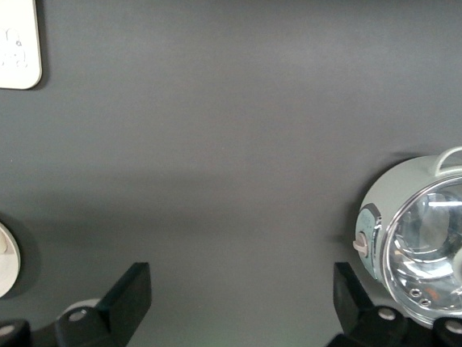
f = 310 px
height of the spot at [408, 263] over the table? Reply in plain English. It's 8.8 centimetres up.
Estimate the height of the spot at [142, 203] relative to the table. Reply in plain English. It's 0.0 centimetres up.
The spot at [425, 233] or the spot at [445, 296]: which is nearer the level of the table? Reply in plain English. The spot at [425, 233] is lower.
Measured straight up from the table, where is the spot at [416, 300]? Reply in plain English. Its height is 12.2 centimetres.
